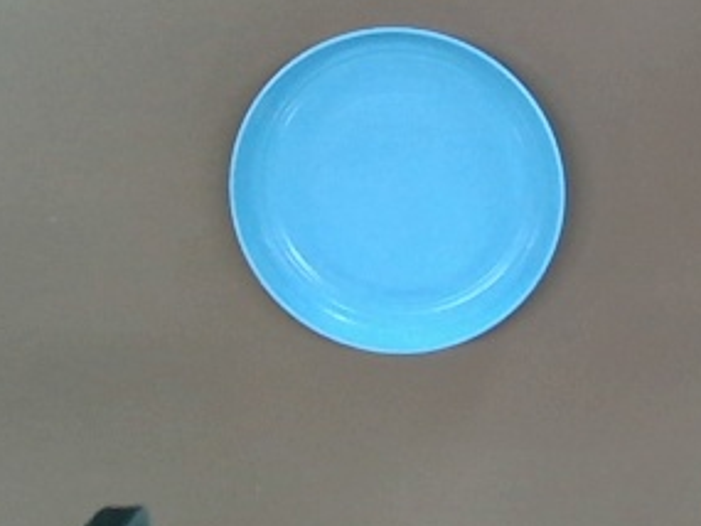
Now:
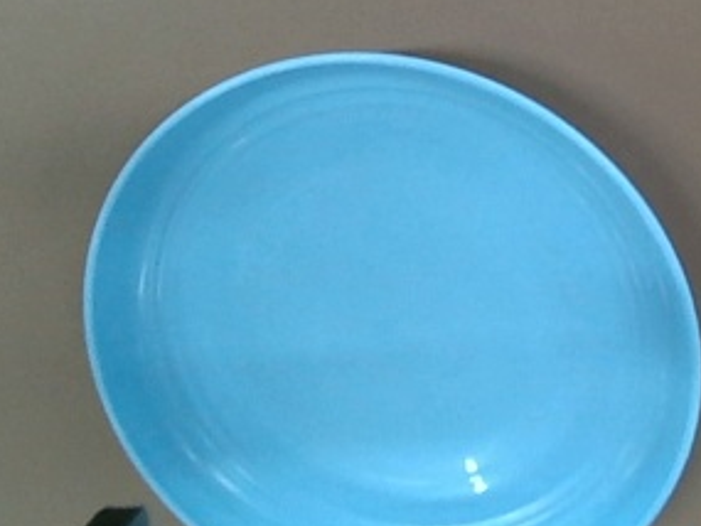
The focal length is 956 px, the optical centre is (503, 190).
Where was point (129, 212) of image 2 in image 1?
[268, 101]
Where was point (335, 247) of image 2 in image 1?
[377, 134]
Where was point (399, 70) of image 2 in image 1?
[430, 41]
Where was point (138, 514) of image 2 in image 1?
on the gripper
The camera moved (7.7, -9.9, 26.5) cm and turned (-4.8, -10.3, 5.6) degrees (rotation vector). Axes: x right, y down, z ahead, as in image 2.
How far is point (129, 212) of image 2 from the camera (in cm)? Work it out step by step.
Same point in image 1: (268, 101)
Lens distortion: small
Corrected for the turn = (268, 101) rotated by (4.8, 10.3, -5.6) degrees = (431, 38)
Parallax in x = 431 − 129 = 302 px
Pixels from centre = 431 − 503 = -72 px
Depth = (focal length × move right − pixels from centre × move ahead) / parallax = (956 × 7.7 − (-72) × 26.5) / 302 = (7361.2 − (-1908)) / 302 = 9269.2 / 302 = 30.7 cm
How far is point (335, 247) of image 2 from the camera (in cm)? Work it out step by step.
Same point in image 1: (377, 134)
Lens distortion: small
Corrected for the turn = (377, 134) rotated by (4.8, 10.3, -5.6) degrees = (540, 58)
Parallax in x = 540 − 335 = 205 px
Pixels from centre = 540 − 503 = 37 px
Depth = (focal length × move right − pixels from centre × move ahead) / parallax = (956 × 7.7 − 37 × 26.5) / 205 = (7361.2 − 980.5) / 205 = 6380.7 / 205 = 31.1 cm
